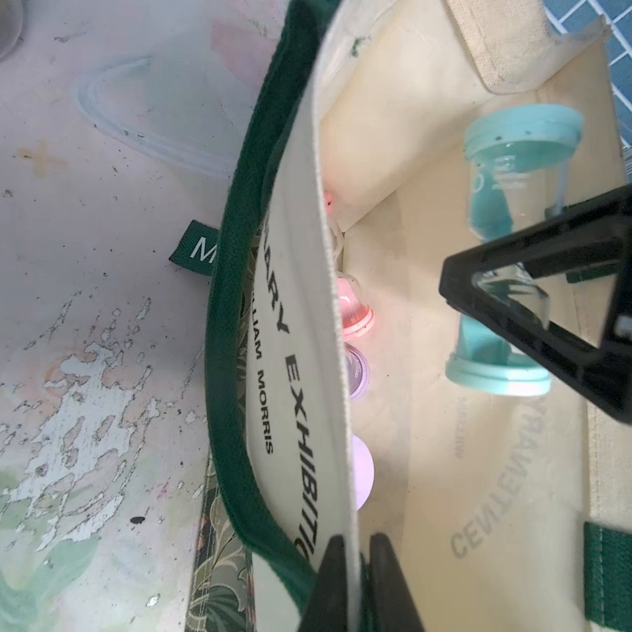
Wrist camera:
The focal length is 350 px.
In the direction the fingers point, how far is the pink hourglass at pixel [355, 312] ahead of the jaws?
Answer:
7.4 in
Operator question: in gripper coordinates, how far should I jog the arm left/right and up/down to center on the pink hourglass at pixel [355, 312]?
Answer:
left 0.2 in / down 1.1 in
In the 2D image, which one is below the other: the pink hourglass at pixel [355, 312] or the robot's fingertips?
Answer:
the robot's fingertips
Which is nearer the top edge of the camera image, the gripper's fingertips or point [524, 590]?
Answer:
the gripper's fingertips
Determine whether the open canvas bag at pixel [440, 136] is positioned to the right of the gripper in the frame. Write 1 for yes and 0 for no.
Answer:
1
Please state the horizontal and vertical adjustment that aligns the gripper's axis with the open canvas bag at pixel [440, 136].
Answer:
right 1.6 in / up 3.5 in
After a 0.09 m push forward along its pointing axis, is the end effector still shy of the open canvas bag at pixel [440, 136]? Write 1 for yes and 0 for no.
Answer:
1
